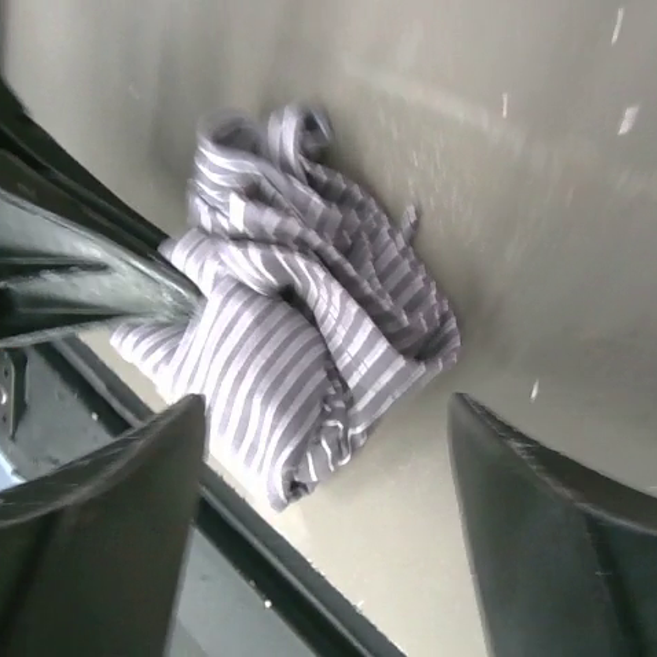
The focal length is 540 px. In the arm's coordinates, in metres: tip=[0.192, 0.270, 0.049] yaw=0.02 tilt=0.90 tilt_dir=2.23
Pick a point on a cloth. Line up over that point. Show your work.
Cloth: at (325, 320)
Where the gripper would land: (358, 392)
Error right in the picture: about -0.011 m
Error up in the picture: about 0.020 m
Picture right, in the arm's axes = (cos(yaw), sin(yaw)) = (cos(0.02), sin(0.02)) = (1.000, 0.020)
Picture up, in the arm's axes = (-sin(yaw), cos(yaw)) = (-0.020, 1.000)
Move = error right * picture right + error up * picture up = -0.011 * (1.000, 0.020) + 0.020 * (-0.020, 1.000) = (-0.011, 0.020) m
Goal = tip + move = (0.192, 0.270) + (-0.011, 0.020) = (0.181, 0.290) m
Length of the move = sqrt((-0.011)^2 + 0.020^2) = 0.023 m
Lined up to begin with (within 0.02 m)? 0.023 >= 0.02, so no
